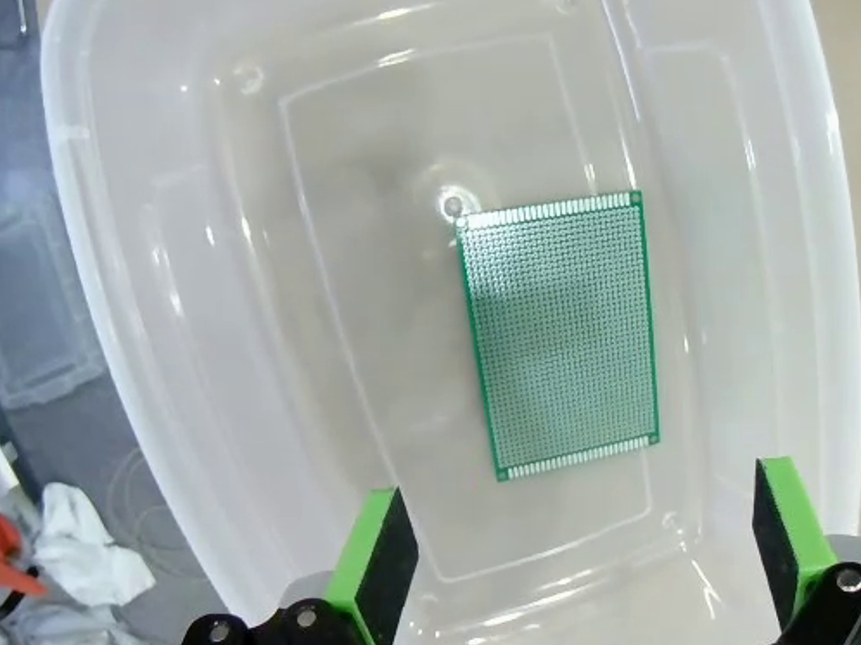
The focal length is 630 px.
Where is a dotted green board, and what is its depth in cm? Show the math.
Pixel: (559, 268)
Edge pixels: (473, 349), (650, 323)
Apparent size = sqrt((650 - 473)^2 + (349 - 323)^2) = 179 px
Actual size: about 8.0 cm
Distance = focal length * actual size / apparent size = 630 * 8.0 / 179 = 28.2 cm
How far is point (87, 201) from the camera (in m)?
0.13
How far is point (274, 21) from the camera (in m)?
0.22
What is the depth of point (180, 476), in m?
0.15
